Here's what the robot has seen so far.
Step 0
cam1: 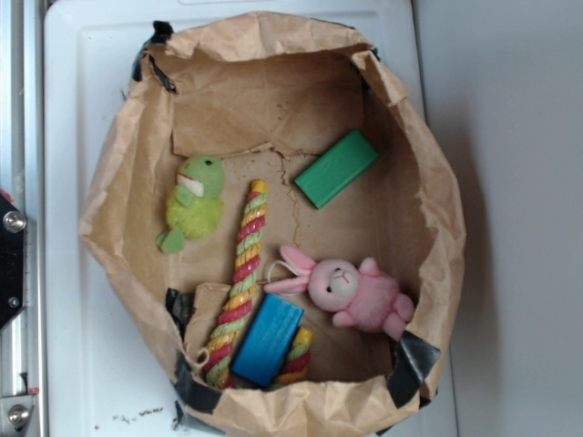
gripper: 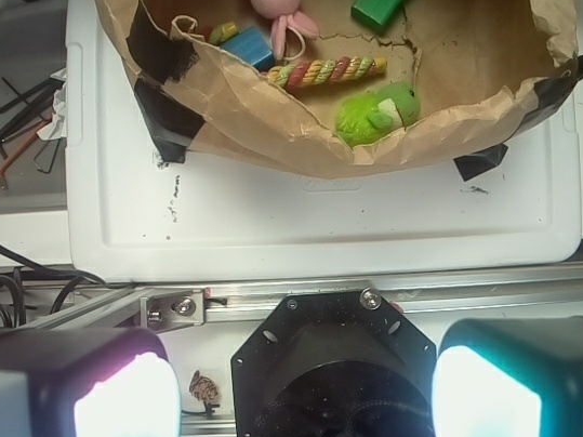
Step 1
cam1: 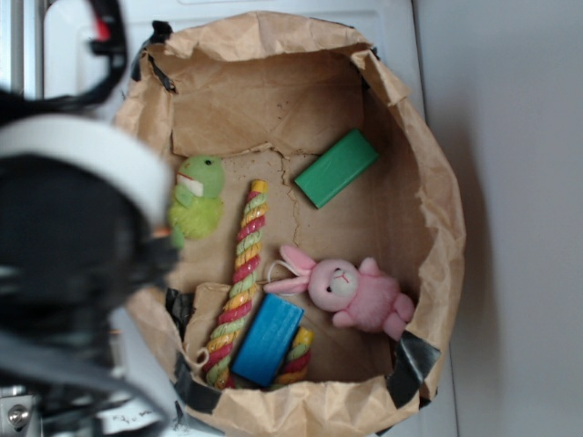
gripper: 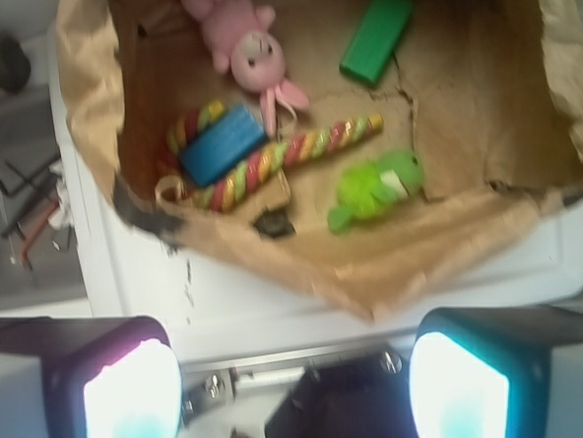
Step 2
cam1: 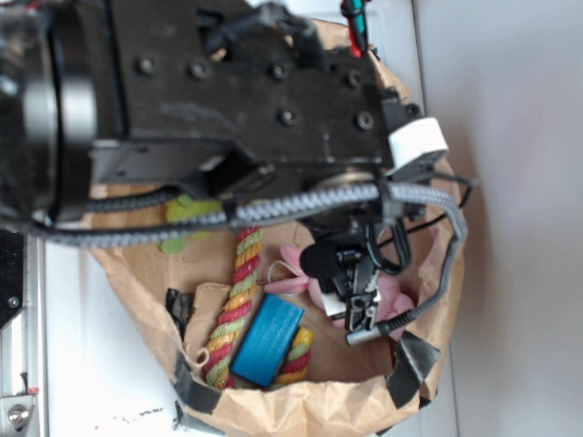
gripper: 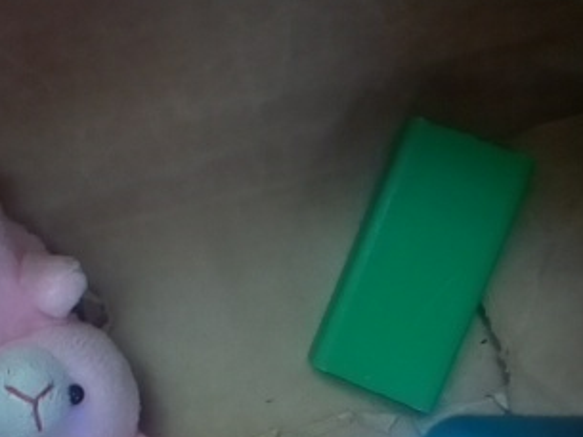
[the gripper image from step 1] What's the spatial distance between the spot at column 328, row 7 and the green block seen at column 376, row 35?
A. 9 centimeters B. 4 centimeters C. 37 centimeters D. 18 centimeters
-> B.
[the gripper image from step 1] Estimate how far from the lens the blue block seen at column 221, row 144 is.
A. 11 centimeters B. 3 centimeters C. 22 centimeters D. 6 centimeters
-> C.
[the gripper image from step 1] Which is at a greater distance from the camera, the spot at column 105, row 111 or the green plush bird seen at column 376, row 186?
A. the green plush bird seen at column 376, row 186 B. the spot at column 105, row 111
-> A.
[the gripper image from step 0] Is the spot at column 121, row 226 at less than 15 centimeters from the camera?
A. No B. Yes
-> A.
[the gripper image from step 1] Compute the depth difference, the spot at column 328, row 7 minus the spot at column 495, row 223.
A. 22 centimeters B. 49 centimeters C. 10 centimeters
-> C.
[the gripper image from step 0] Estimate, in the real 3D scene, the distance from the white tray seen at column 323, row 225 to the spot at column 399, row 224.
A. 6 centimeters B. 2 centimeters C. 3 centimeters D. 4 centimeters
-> A.
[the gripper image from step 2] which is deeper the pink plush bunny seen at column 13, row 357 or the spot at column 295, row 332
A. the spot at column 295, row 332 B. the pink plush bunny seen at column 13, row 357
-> A.
